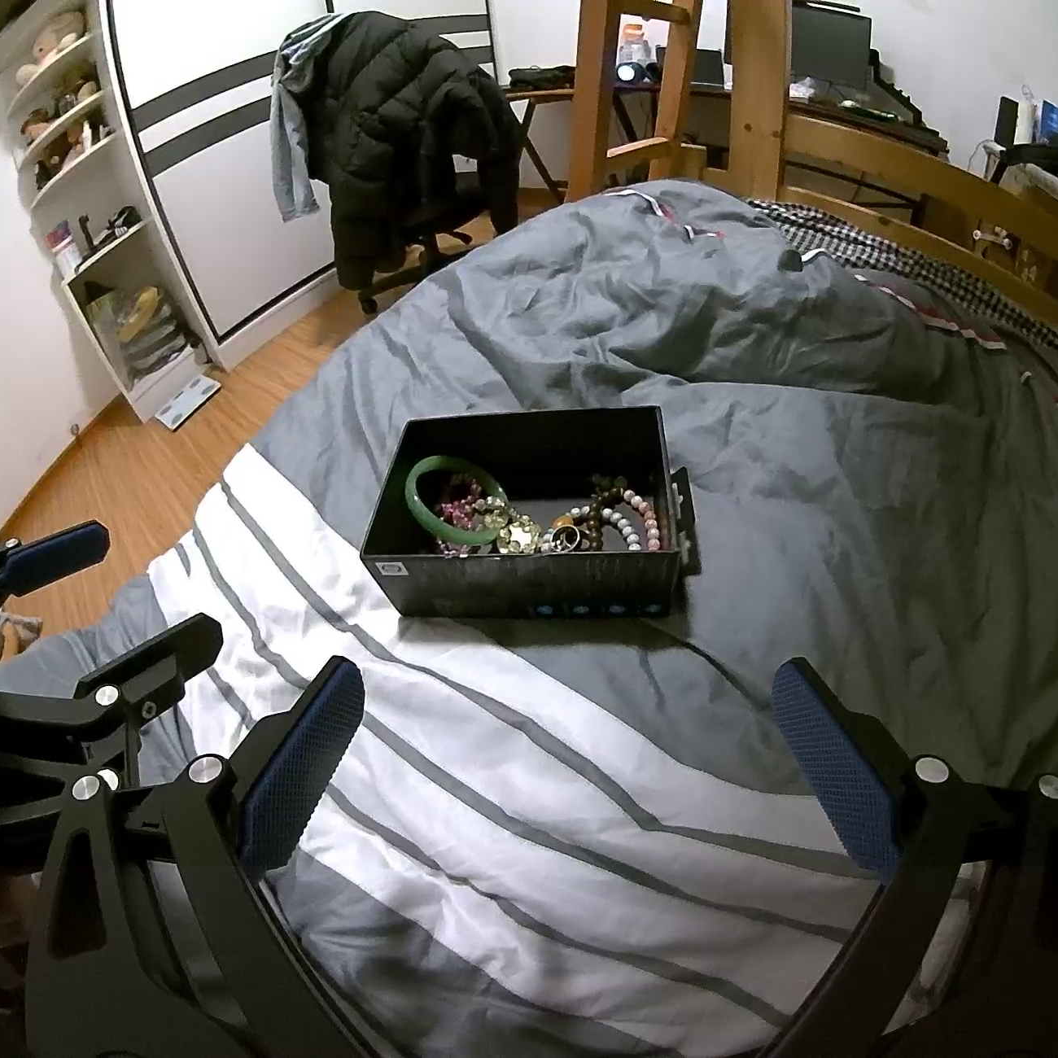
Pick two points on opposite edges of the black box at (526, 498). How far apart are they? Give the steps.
Actual size: about 13.4 cm
Edges: (525, 412), (529, 617)
Apparent size = sqrt((529 - 525)^2 + (617 - 412)^2) = 205 px
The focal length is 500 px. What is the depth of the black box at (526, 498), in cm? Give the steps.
Depth = focal length * actual size / apparent size = 500 * 13.4 / 205 = 32.7 cm
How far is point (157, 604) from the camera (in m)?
0.320
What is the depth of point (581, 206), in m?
0.485
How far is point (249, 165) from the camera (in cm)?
120.8
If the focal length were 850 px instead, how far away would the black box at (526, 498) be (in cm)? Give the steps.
Depth = focal length * actual size / apparent size = 850 * 13.4 / 205 = 55.6 cm
